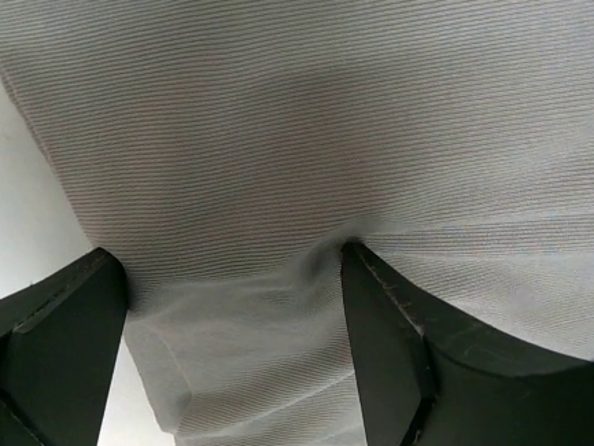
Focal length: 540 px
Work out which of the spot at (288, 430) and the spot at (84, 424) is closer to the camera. the spot at (84, 424)
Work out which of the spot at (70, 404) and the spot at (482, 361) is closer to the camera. the spot at (482, 361)
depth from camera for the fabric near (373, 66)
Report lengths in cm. 11.2 centimeters
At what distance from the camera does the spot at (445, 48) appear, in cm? 11.1 centimeters
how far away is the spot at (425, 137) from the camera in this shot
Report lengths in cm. 12.5 centimeters
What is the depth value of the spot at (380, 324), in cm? 10.7 centimeters
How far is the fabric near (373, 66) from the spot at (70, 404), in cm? 9.1 centimeters
